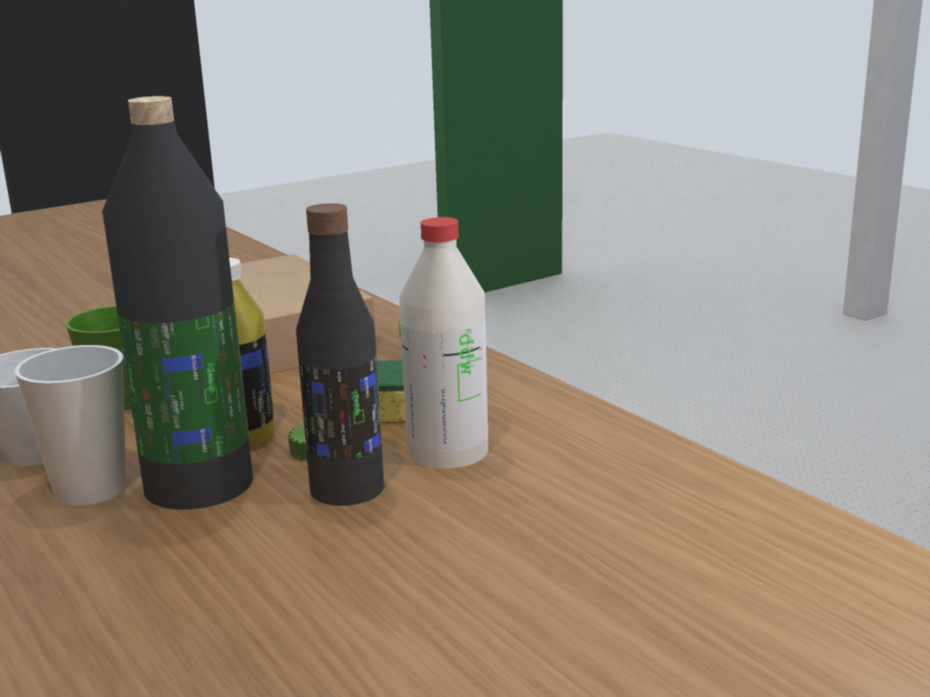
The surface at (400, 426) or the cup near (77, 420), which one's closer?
cup near (77, 420)

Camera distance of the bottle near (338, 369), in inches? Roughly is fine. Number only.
32

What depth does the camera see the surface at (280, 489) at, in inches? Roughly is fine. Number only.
35

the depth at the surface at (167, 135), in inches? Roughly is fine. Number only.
31

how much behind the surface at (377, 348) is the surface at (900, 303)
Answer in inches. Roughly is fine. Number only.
102

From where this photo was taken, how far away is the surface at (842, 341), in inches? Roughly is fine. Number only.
136

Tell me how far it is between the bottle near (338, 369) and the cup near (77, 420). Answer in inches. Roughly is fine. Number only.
8

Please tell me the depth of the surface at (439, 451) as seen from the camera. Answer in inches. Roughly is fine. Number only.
36

